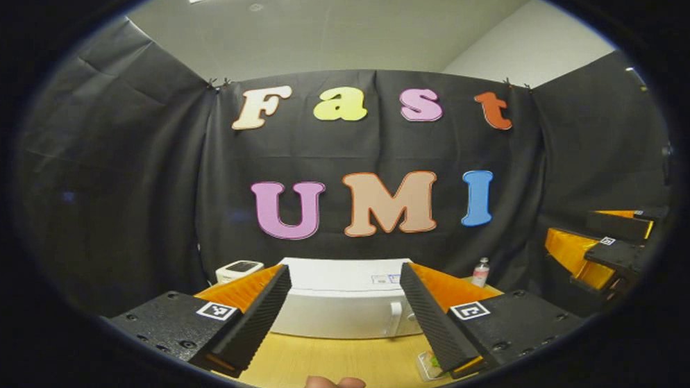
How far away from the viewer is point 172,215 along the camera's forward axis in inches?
25.78

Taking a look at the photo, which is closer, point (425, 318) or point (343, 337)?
point (425, 318)

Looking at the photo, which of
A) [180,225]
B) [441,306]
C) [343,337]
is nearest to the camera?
[441,306]

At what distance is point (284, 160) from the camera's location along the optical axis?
2.365ft

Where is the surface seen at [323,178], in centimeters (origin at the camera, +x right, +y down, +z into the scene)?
(-6.9, -5.6, 72.0)

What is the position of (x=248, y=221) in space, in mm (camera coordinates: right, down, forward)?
(-342, 113, 735)

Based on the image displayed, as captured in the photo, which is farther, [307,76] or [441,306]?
[307,76]

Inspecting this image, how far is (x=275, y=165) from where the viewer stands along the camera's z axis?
2.368ft

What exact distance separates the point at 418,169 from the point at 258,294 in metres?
0.693

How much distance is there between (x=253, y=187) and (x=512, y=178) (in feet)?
3.181

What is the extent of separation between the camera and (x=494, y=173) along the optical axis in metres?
0.699

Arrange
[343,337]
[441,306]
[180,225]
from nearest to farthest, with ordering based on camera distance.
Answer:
[441,306] → [343,337] → [180,225]

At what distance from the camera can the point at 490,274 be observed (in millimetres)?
688

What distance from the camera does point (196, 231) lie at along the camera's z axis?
0.758 m

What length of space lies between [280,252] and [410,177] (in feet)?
1.748

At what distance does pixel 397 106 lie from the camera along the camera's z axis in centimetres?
70.1

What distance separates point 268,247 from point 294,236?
113mm

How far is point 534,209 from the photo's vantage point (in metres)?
0.640

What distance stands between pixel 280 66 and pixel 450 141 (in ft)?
4.778

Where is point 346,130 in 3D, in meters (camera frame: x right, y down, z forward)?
(0.003, -0.240, 0.716)

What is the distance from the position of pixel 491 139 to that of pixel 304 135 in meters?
0.706

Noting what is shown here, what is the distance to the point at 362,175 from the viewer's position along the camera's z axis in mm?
703
